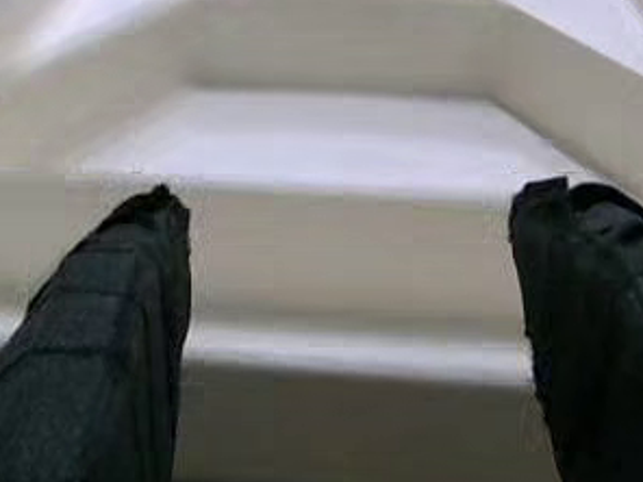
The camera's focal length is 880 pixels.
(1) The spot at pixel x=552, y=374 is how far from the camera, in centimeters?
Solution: Close to 9.2 cm.
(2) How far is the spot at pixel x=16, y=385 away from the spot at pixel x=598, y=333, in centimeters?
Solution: About 5.0 cm apart.
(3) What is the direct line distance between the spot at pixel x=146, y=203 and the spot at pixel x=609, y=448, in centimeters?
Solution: Estimated: 5.2 cm.
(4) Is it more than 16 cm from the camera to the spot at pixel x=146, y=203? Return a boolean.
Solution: False
